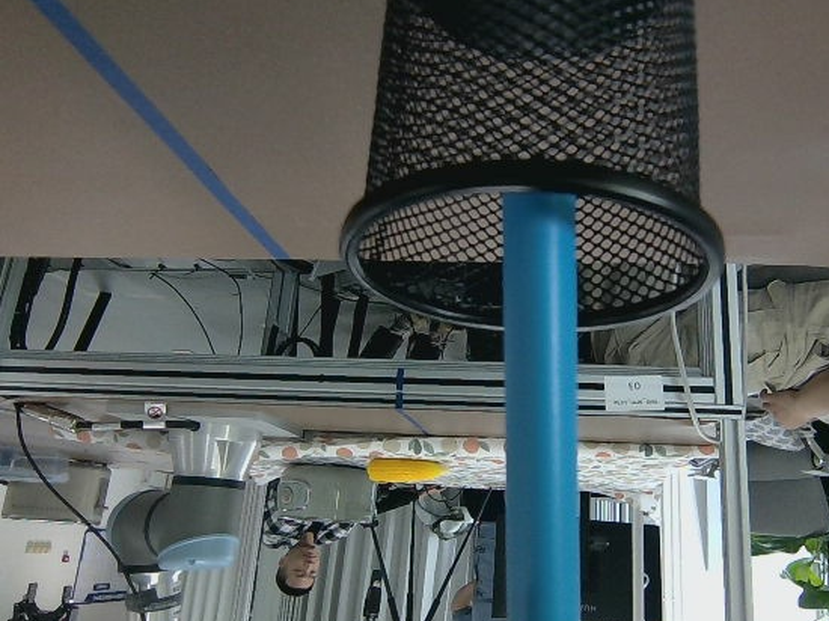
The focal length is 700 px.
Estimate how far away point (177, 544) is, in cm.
87.7
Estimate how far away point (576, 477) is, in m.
0.11
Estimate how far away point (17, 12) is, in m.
0.27
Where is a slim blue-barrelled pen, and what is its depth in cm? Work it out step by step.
Pixel: (538, 439)
Endpoints: (507, 451), (576, 451)
Size in pixels = 576 − 507 = 69 px
True size ≈ 1.1 cm
Depth = focal length × true size ÷ size in pixels = 700 × 1.1 ÷ 69 = 11.2 cm
